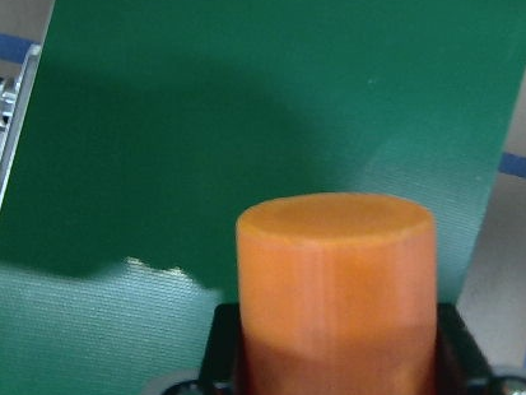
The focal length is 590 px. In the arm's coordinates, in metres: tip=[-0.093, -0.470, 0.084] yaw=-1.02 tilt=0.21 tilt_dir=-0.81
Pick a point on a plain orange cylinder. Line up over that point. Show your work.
Plain orange cylinder: pixel (339, 266)
Going straight down, the gripper lands at: (333, 337)
Offset right in the image: about -0.011 m
Offset up in the image: about 0.034 m
Image right, in the arm's axes = (cos(yaw), sin(yaw)) = (cos(-1.02), sin(-1.02)) = (0.523, -0.852)
Image up, in the arm's axes = (-sin(yaw), cos(yaw)) = (0.852, 0.523)
Move = offset right * image right + offset up * image up = -0.011 * (0.523, -0.852) + 0.034 * (0.852, 0.523) = (0.023, 0.027) m
Goal = tip + move = (-0.093, -0.470) + (0.023, 0.027) = (-0.070, -0.443) m
Length of the move = sqrt(0.023^2 + 0.027^2) = 0.035 m
Lined up before the move (within 0.02 m)? 0.035 >= 0.02, so no
